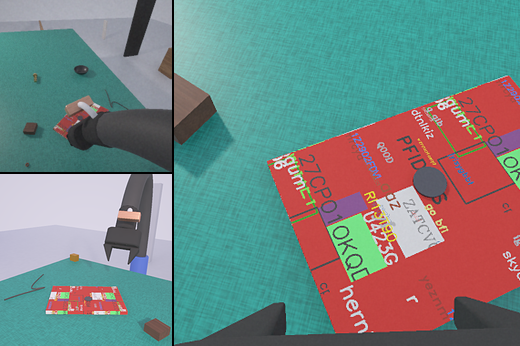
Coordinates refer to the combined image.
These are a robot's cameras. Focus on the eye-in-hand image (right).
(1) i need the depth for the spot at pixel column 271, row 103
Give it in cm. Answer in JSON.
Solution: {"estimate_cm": 28.7}
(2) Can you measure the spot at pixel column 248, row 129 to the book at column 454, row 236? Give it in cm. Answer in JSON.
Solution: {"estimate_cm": 17.5}
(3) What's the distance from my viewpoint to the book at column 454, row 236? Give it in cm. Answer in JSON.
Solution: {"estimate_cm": 23.5}
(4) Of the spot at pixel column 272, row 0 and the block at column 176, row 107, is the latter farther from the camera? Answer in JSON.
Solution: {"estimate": false}
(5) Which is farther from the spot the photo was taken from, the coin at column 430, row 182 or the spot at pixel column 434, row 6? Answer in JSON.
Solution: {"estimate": "spot at pixel column 434, row 6"}
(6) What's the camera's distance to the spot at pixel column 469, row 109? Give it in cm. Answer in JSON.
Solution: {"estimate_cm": 28.5}
